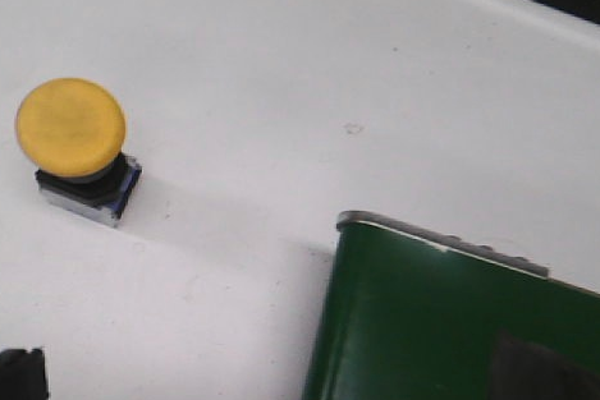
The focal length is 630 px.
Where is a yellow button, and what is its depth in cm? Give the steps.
Position in the image: (69, 125)
Edge pixels: (33, 90), (108, 164)
Size in pixels = sqrt((108 - 33)^2 + (164 - 90)^2) = 105 px
Actual size ≈ 3.8 cm
Depth = focal length * actual size / size in pixels = 630 * 3.8 / 105 = 22.8 cm
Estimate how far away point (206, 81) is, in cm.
32.2
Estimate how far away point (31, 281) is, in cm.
28.1
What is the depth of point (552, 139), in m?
0.34
